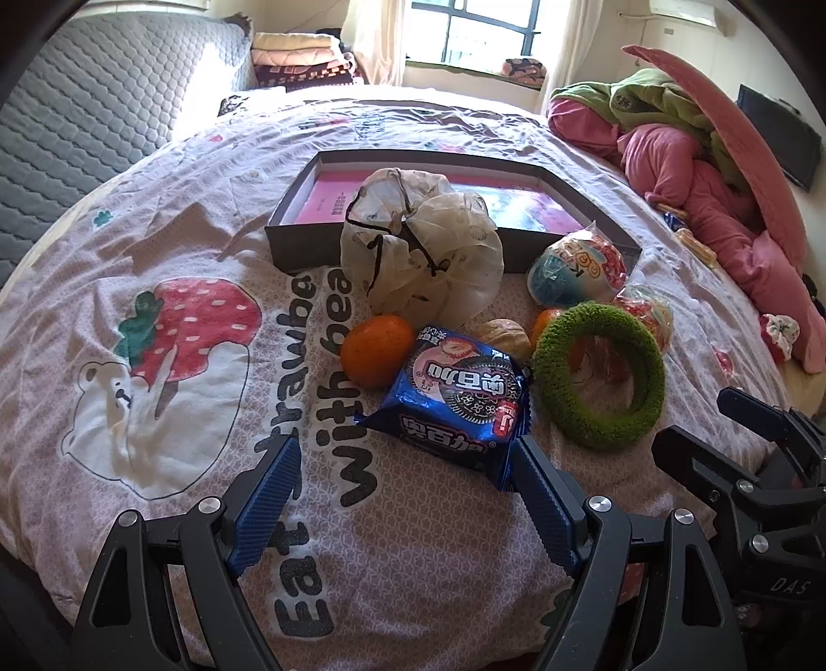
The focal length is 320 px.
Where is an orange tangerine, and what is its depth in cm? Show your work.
Position in the image: (375, 351)
Opposite edges: (355, 383), (396, 315)
Size in the image = sqrt((396 - 355)**2 + (383 - 315)**2) = 79 px
Actual size ~ 3.8 cm
Depth = focal length * actual size / size in the image = 320 * 3.8 / 79 = 15.4 cm
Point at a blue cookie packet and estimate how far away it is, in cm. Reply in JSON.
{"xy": [460, 397], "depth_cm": 12.7}
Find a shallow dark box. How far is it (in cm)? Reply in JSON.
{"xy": [305, 242], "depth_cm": 19.4}
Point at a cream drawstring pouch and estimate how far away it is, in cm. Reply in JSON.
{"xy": [424, 253], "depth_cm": 15.1}
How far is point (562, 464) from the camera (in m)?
0.13
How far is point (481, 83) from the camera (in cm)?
202.3
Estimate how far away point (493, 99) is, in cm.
214.4
